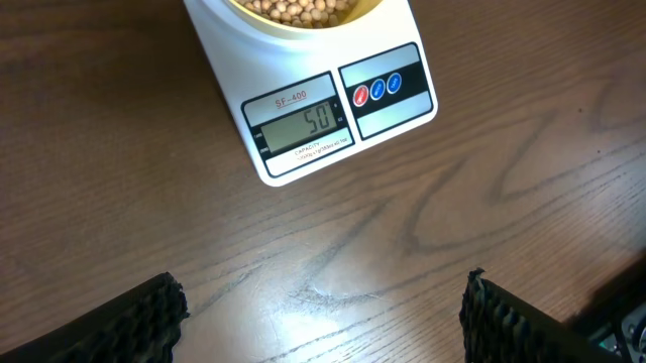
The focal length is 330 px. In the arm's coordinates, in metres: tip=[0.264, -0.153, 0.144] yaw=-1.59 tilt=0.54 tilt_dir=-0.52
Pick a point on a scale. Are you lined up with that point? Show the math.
Scale: at (328, 90)
Where the gripper would land: (267, 229)
Gap right in the image ~ 0.039 m
Gap up in the image ~ 0.100 m
Image right, in the arm's axes = (cos(yaw), sin(yaw)) = (cos(-1.59), sin(-1.59)) = (-0.019, -1.000)
Image up, in the arm's axes = (-sin(yaw), cos(yaw)) = (1.000, -0.019)
Move = gap right * image right + gap up * image up = 0.039 * (-0.019, -1.000) + 0.100 * (1.000, -0.019) = (0.099, -0.041) m
New position = tip + move = (0.264, -0.153) + (0.099, -0.041) = (0.363, -0.194) m
Length of the move = sqrt(0.099**2 + (-0.041)**2) = 0.107 m
Lined up (within 0.02 m)? 0.107 >= 0.02, so no
